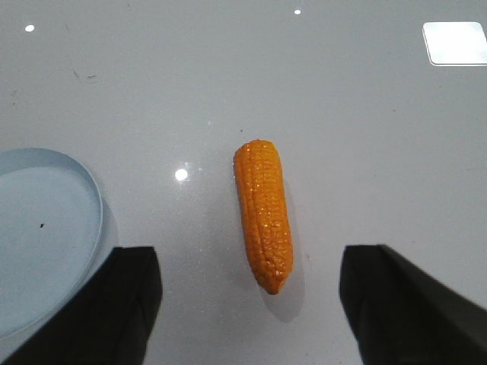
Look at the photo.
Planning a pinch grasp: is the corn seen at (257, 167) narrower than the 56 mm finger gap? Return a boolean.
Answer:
true
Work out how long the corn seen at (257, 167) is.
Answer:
about 134 mm
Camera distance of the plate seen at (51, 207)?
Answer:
about 366 mm
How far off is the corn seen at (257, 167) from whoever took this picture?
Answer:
about 322 mm
